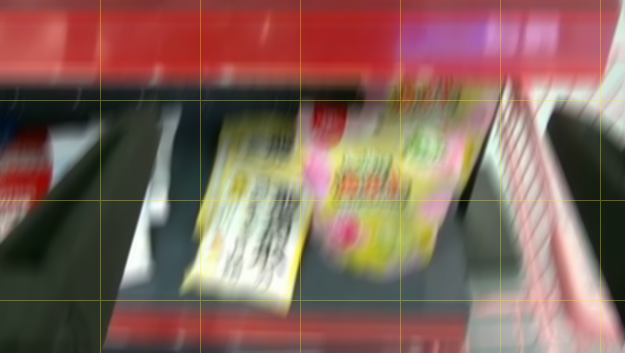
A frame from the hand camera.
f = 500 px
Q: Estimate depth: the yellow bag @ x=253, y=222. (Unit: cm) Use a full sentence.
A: In this image, the depth of the yellow bag @ x=253, y=222 is roughly 63.4 cm.
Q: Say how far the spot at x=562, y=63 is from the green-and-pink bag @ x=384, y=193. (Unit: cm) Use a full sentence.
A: The actual distance between the spot at x=562, y=63 and the green-and-pink bag @ x=384, y=193 is close to 28.7 cm.
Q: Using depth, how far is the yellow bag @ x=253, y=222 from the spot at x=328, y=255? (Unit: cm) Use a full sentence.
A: The yellow bag @ x=253, y=222 and the spot at x=328, y=255 sit about 10.1 cm from each other.
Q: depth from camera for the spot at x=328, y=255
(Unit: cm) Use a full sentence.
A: From the lens, the spot at x=328, y=255 is about 62.7 cm away.
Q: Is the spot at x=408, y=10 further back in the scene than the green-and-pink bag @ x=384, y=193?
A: No
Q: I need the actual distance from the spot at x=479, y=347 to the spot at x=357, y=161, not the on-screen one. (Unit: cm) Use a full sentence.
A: The distance of the spot at x=479, y=347 from the spot at x=357, y=161 is about 69.6 cm.
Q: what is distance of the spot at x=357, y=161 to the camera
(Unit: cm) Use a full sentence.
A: The depth at the spot at x=357, y=161 is 52.1 cm.
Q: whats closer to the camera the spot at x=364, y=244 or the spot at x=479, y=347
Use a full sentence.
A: Between the spot at x=364, y=244 and the spot at x=479, y=347, the lens is nearest to the spot at x=364, y=244.
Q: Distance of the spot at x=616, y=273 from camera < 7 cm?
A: No
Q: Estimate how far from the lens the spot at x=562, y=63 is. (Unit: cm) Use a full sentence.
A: Along the camera's viewing axis, the spot at x=562, y=63 is 26.3 cm out.
